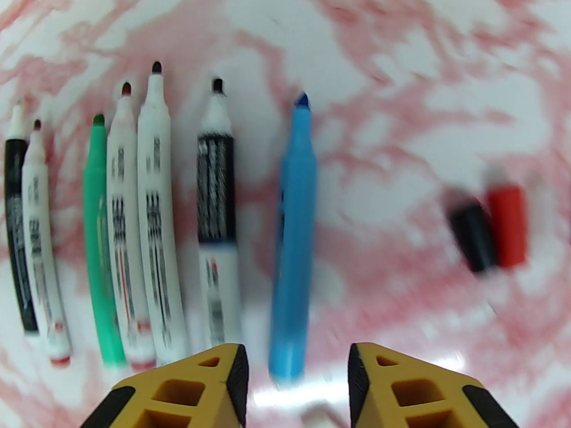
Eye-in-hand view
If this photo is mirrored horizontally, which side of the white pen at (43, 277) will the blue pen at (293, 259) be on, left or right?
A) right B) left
B)
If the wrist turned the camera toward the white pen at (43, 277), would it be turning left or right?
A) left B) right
A)
